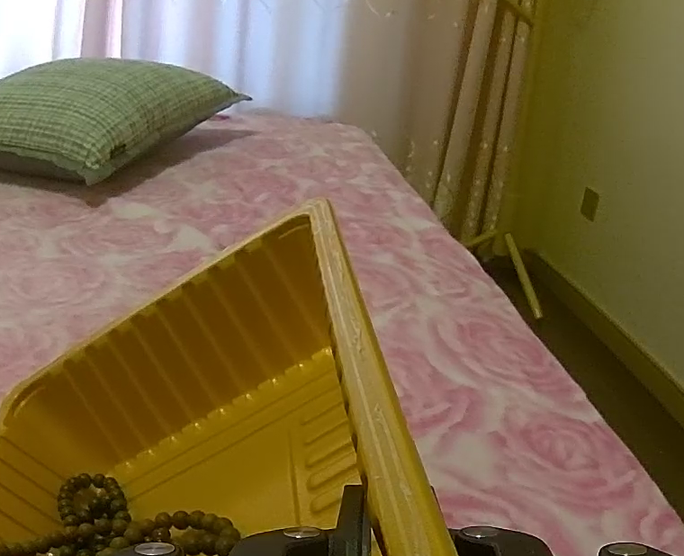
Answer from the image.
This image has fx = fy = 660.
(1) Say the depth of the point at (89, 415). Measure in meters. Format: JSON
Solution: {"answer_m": 0.330}
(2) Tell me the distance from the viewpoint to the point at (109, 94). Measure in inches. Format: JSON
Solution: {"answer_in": 34.8}
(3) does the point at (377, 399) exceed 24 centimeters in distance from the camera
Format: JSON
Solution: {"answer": false}
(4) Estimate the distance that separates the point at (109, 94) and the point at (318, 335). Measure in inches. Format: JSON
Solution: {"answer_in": 27.7}
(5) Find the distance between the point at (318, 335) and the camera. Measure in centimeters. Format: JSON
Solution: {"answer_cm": 32.4}
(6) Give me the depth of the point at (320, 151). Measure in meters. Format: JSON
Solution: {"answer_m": 1.068}
